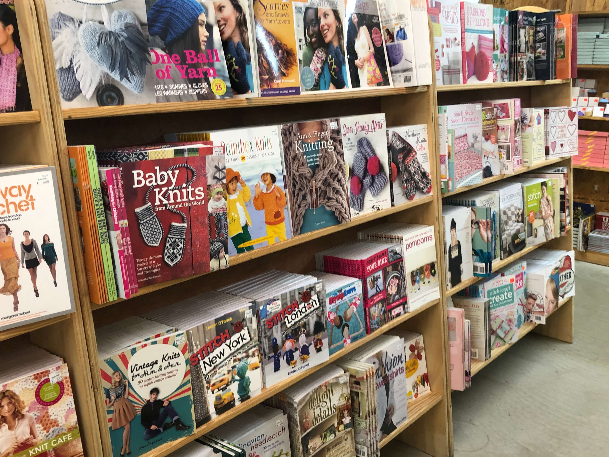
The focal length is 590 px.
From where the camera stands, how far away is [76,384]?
1407 millimetres

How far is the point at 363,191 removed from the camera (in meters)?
2.12

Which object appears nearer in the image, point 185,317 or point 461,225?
point 185,317

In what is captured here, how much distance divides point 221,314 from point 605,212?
4.74 meters

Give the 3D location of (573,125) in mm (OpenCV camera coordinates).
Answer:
(1575, -603, 3451)

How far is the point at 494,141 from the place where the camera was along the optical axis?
2838 millimetres

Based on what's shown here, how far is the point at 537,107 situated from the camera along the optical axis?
11.6ft

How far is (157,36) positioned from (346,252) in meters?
1.15

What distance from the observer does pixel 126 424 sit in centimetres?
150

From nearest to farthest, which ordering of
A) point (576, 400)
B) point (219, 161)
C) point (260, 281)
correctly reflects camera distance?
1. point (219, 161)
2. point (260, 281)
3. point (576, 400)

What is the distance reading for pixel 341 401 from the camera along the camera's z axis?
84.8 inches

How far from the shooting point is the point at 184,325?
163 centimetres

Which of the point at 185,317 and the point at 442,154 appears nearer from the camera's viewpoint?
the point at 185,317

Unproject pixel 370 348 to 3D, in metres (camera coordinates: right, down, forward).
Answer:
(0.27, 0.48, 2.37)

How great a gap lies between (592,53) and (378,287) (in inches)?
148

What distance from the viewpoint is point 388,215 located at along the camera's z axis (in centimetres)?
257

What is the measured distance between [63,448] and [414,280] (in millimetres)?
1493

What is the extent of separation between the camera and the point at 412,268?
7.91 ft

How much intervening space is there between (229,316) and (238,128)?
55 cm

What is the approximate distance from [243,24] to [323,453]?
4.81 ft

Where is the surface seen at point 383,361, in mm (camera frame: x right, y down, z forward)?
(313, 527, 2342)

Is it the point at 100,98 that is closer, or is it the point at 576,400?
the point at 100,98

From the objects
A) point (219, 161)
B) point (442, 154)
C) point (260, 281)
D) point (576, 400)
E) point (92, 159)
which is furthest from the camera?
point (576, 400)
